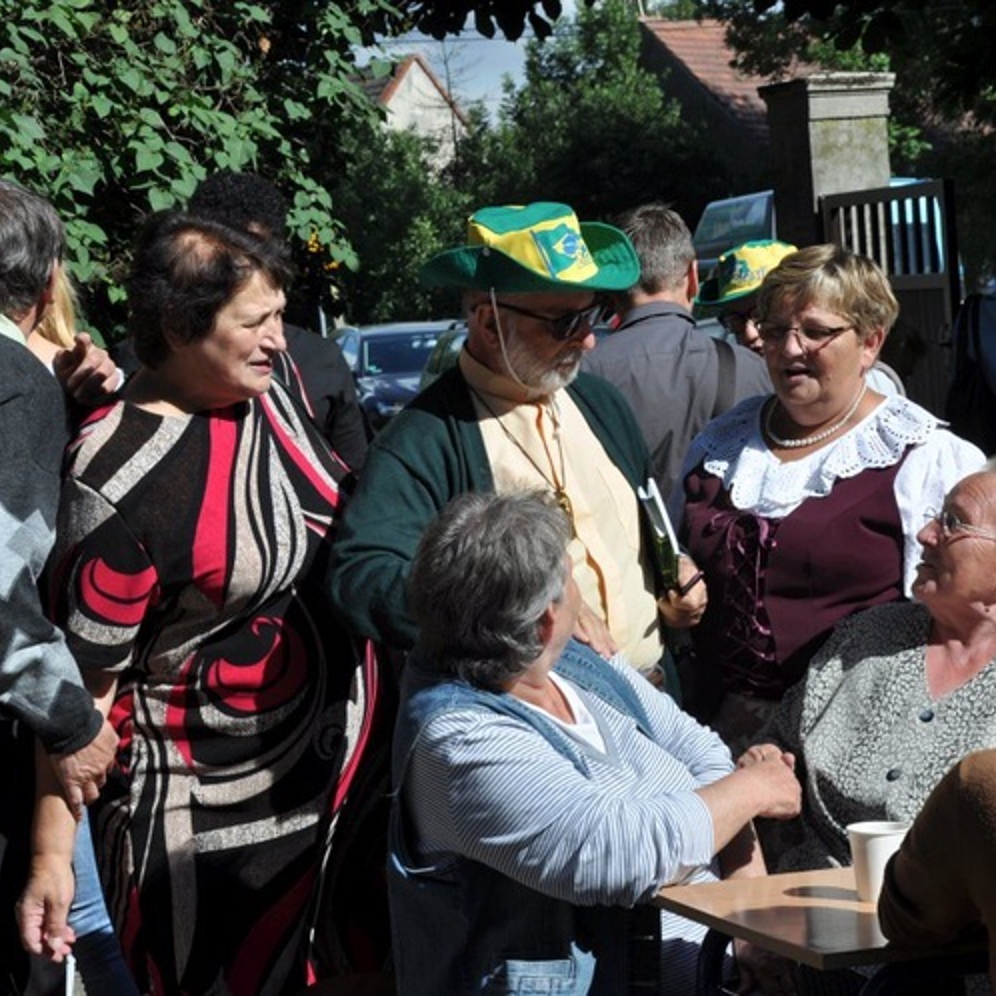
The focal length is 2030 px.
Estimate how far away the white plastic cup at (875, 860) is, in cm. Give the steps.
Edges: (898, 822), (864, 902)
True size ≈ 13.9 cm
Size in the image = √((898 − 864)² + (902 − 822)²) = 87 px
Distance = focal length × true size / size in the image = 2030 × 13.9 / 87 = 324.3 cm
